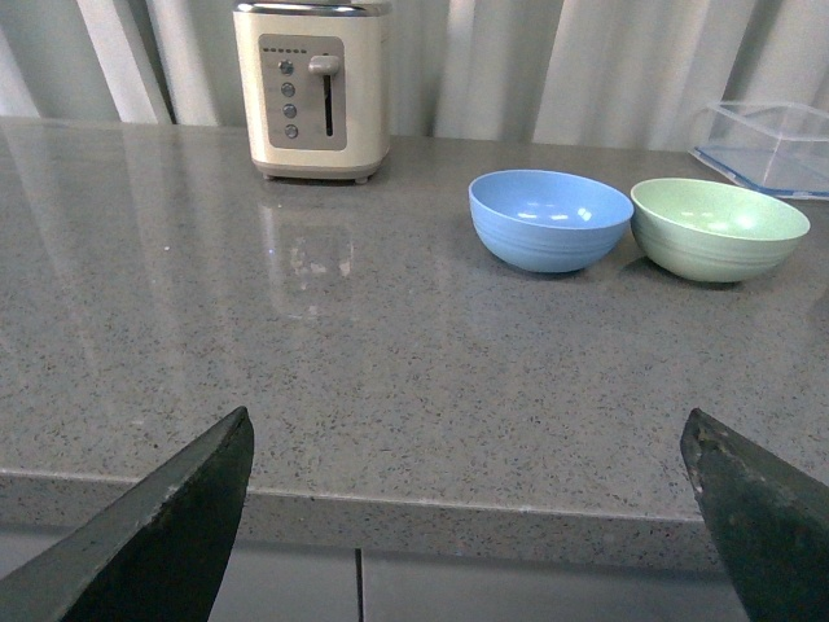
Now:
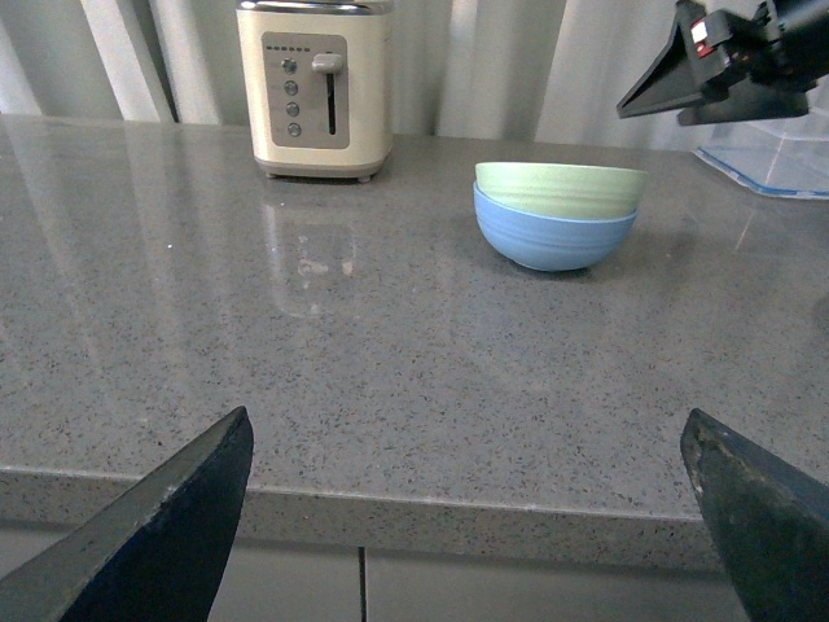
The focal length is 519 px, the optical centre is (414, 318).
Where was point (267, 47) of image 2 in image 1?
[264, 49]
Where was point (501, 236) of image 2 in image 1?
[497, 242]
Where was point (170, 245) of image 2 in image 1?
[167, 247]
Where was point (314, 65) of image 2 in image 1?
[310, 67]
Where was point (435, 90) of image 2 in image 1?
[433, 91]
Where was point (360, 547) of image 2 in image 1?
[356, 549]
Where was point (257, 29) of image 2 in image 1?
[253, 31]
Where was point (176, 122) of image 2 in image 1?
[174, 124]
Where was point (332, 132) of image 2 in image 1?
[329, 134]
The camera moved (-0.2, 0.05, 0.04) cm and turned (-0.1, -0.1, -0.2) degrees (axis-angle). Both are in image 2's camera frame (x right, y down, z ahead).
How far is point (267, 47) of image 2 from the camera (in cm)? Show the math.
Same point in image 1: (264, 49)
Lens distortion: small
With the camera's turn undone = (264, 49) rotated by (0.1, 0.1, 0.2) degrees = (266, 47)
Disparity in x = 266 - 267 = -1 px, too small to triangulate
Depth by eye ≈ 50.0 cm
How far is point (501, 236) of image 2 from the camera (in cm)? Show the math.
Same point in image 1: (497, 242)
Lens distortion: small
With the camera's turn undone = (497, 242) rotated by (0.1, 0.1, 0.2) degrees = (498, 241)
Disparity in y = 241 - 236 = 5 px, too small to triangulate
Depth by eye ≈ 39.5 cm
